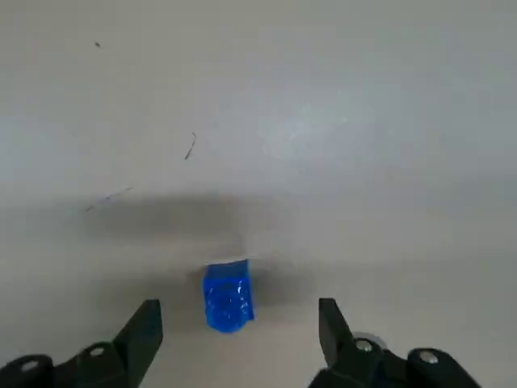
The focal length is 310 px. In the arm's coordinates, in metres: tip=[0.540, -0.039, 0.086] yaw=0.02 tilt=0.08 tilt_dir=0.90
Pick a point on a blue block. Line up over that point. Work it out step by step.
Blue block: pixel (227, 296)
Where the gripper would land: (243, 277)
Offset right in the picture ≈ -0.009 m
Offset up in the picture ≈ -0.008 m
Picture right, in the arm's axes = (cos(yaw), sin(yaw)) = (cos(0.02), sin(0.02)) = (1.000, 0.020)
Picture up, in the arm's axes = (-sin(yaw), cos(yaw)) = (-0.020, 1.000)
Move = offset right × picture right + offset up × picture up = -0.009 × (1.000, 0.020) + (-0.008) × (-0.020, 1.000) = (-0.009, -0.008) m
Goal = tip + move = (0.540, -0.039) + (-0.009, -0.008) = (0.531, -0.047) m
Length of the move = √((-0.009)² + (-0.008)²) = 0.012 m
Already lined up (within 0.02 m)? 0.012 < 0.02, so yes
